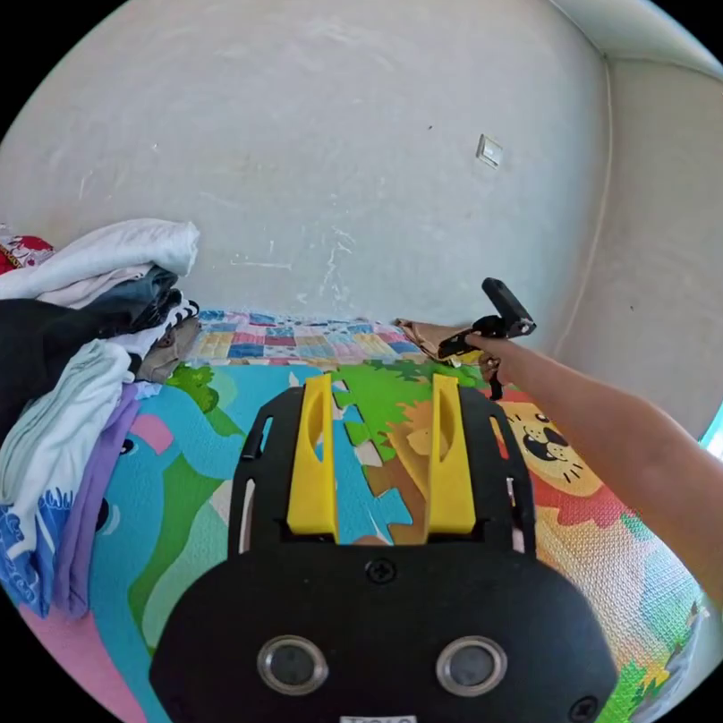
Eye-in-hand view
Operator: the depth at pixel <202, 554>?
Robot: 5.5 in
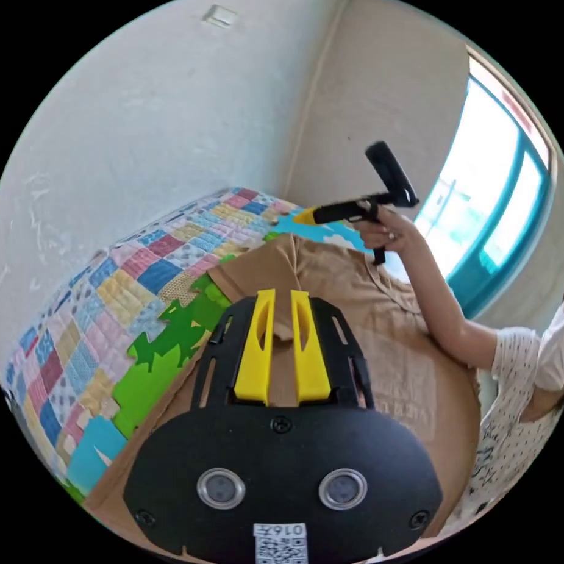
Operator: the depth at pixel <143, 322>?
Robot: 12.0 in
